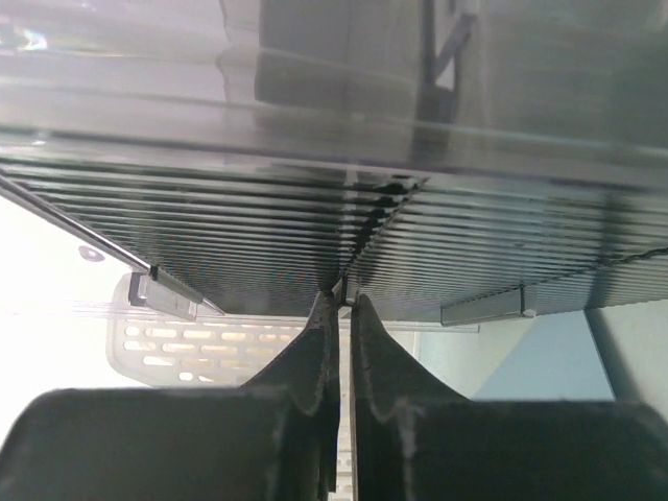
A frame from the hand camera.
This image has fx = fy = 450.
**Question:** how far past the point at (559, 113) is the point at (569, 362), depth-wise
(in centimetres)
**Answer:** The distance from the camera to the point at (569, 362) exceeds that to the point at (559, 113) by 12.2 centimetres.

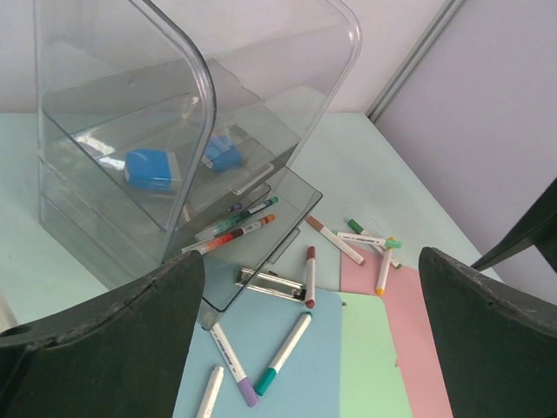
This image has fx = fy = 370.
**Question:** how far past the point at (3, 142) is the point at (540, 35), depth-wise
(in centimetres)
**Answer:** The distance from the camera to the point at (540, 35) exceeds that to the point at (3, 142) by 17.3 centimetres.

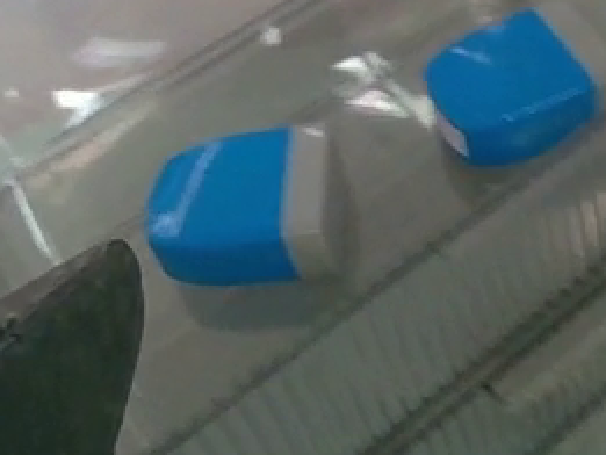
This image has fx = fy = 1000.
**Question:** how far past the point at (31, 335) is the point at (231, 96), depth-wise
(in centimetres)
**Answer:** The distance from the camera to the point at (231, 96) exceeds that to the point at (31, 335) by 25.3 centimetres.

